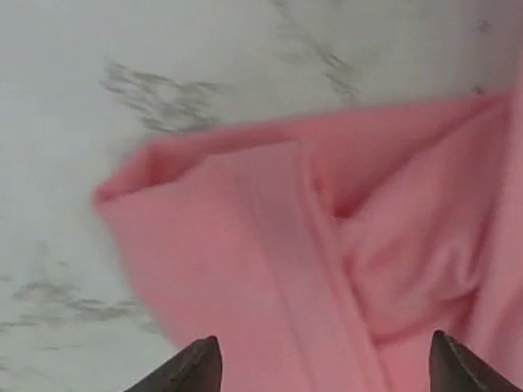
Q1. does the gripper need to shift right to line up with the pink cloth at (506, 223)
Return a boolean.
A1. true

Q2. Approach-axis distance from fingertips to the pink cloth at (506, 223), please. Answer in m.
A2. 0.071 metres

